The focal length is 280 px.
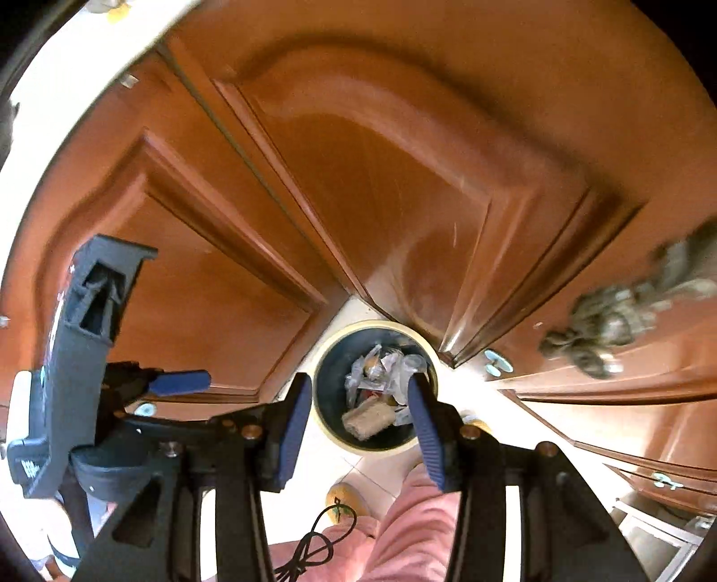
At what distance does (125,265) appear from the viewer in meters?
0.085

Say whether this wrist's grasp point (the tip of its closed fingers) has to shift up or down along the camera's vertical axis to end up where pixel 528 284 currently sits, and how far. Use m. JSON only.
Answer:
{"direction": "up", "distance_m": 0.048}

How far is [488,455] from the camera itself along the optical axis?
2.54 inches

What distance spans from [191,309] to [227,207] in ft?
0.472

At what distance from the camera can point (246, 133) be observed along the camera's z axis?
0.616 feet

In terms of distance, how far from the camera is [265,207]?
1.067ft

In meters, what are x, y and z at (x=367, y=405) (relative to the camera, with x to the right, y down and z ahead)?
(0.016, 0.199, 0.536)

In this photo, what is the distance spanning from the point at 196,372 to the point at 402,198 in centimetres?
20.6

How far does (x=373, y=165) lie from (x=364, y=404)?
49.3 cm

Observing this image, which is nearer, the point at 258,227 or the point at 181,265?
the point at 181,265

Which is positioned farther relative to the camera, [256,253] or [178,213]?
[256,253]

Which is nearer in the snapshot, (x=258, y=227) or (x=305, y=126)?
(x=305, y=126)

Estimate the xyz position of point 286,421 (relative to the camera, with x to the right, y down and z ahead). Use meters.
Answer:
(-0.025, 0.039, 0.087)

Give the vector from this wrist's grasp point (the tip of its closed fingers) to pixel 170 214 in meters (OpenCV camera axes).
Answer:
(-0.195, -0.132, 0.091)

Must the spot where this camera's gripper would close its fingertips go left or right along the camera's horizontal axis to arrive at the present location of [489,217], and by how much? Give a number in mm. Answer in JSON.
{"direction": "right", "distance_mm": 55}

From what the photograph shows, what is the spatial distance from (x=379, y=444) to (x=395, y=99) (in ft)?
1.589

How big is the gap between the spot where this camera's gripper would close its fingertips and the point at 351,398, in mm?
472

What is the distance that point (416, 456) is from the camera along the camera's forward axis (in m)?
0.600

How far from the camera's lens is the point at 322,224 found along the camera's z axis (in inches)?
13.11

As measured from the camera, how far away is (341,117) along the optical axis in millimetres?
110

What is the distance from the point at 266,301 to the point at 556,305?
425 mm

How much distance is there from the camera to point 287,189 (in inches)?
10.80

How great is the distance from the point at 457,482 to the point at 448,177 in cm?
11.3

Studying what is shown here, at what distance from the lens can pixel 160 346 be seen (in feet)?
0.967

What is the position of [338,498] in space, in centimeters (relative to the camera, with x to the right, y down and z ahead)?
(-5.5, 48.7, 57.5)

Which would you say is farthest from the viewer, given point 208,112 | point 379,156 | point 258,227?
point 258,227

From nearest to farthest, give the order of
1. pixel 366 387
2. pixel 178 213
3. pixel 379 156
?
pixel 379 156, pixel 178 213, pixel 366 387
